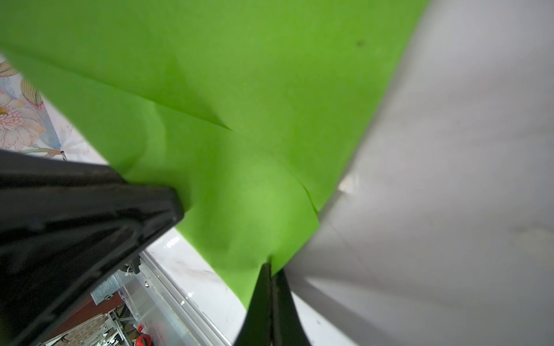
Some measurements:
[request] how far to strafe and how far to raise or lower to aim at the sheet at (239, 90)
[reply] Left: 0.3 inches, then up: 3.2 inches
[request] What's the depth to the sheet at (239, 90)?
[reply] 2.2 inches
